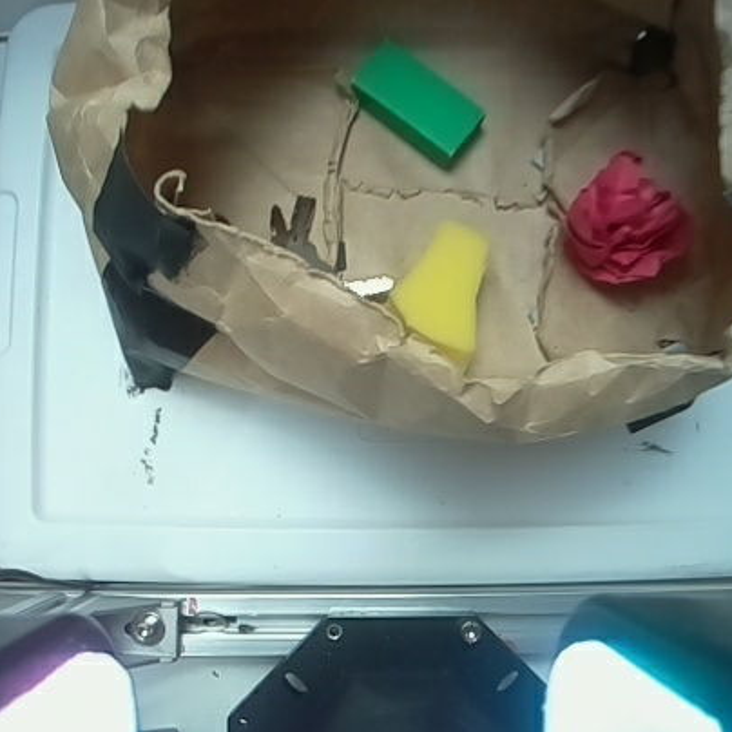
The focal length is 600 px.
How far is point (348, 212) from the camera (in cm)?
28.8
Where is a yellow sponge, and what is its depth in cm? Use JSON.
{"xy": [437, 296], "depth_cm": 25.9}
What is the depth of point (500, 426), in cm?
16.9
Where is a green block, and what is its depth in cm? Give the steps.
Location: (395, 87)
Edges: (364, 63), (466, 142)
Size in pixels = √((466 − 364)² + (142 − 63)²) = 129 px
True size ≈ 6.2 cm
Depth = focal length × true size / size in pixels = 600 × 6.2 / 129 = 28.8 cm
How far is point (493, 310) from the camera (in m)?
0.29
